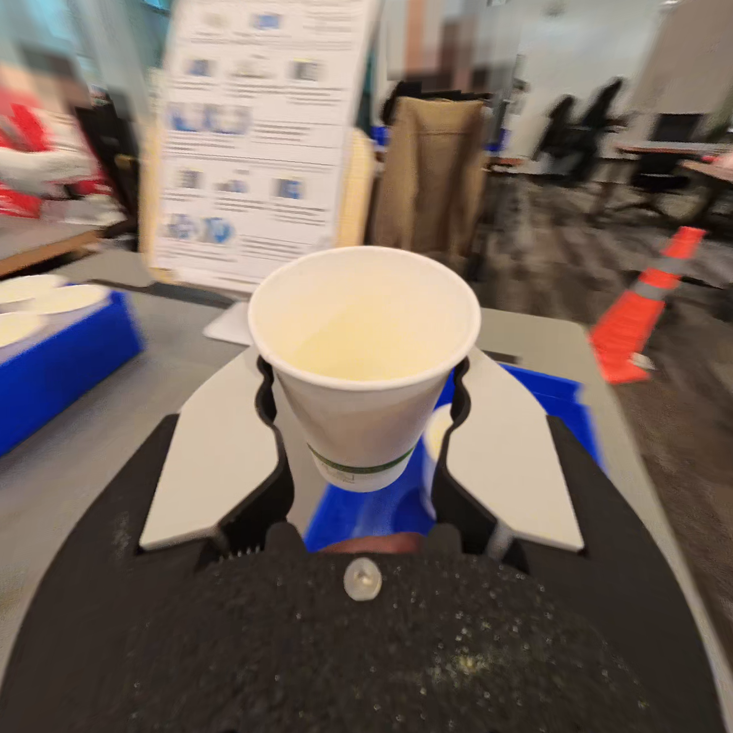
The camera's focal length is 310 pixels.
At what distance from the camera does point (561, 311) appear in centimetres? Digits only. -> 206.2
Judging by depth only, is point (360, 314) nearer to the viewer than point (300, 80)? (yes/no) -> Yes.
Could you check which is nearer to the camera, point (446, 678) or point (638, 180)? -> point (446, 678)
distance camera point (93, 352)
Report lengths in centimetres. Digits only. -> 44.7
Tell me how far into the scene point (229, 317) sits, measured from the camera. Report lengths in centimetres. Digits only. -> 61.0
